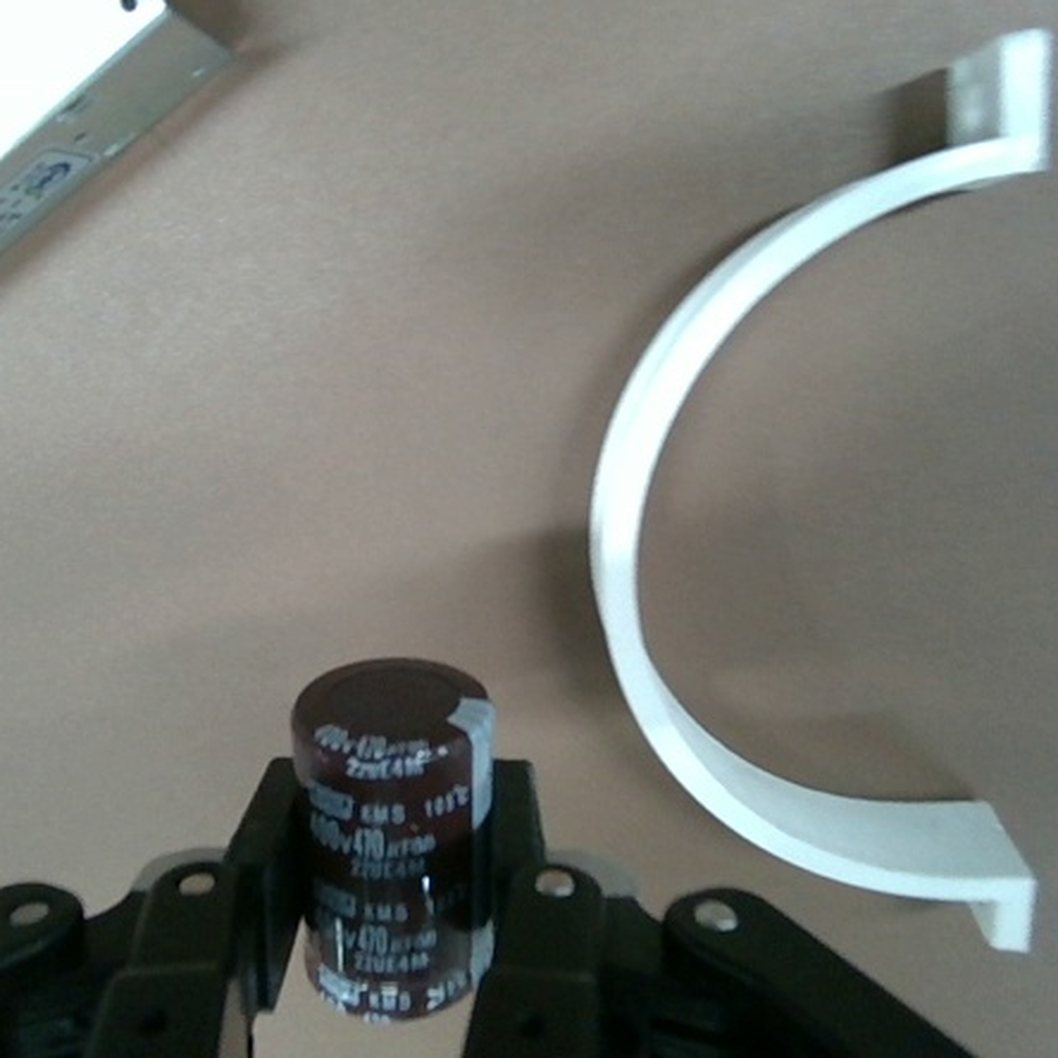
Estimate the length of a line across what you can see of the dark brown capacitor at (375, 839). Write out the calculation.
Physical size: about 2.6 cm
Edge pixels: (310, 839), (487, 839)
Size in the image = 487 - 310 = 177 px
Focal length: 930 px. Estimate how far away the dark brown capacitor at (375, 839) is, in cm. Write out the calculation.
Depth = focal length * physical size / size in the image = 930 * 2.6 / 177 = 13.7 cm
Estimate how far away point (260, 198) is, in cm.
20.3
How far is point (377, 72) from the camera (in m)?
0.20
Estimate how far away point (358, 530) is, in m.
0.22
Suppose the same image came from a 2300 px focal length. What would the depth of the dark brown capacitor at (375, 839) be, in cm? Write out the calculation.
Depth = focal length * physical size / size in the image = 2300 * 2.6 / 177 = 33.8 cm
